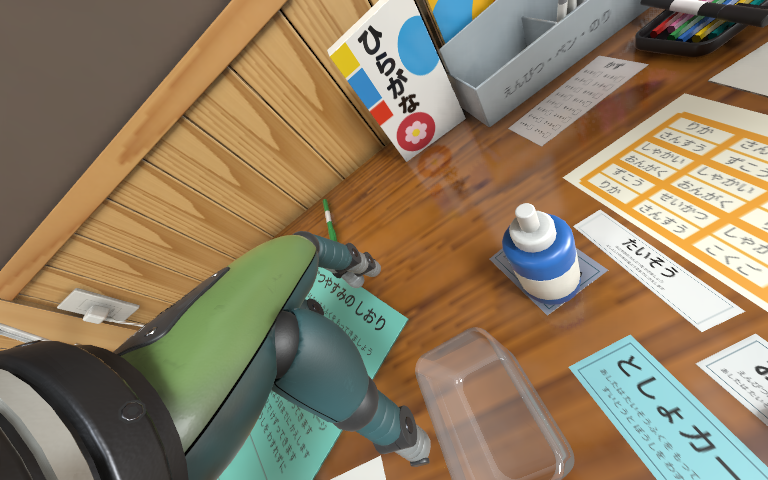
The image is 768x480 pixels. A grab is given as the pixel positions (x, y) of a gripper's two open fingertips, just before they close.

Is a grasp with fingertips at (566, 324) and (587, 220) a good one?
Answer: No

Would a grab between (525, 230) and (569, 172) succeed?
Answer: No

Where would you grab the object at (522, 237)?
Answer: [[484, 237], [596, 236]]

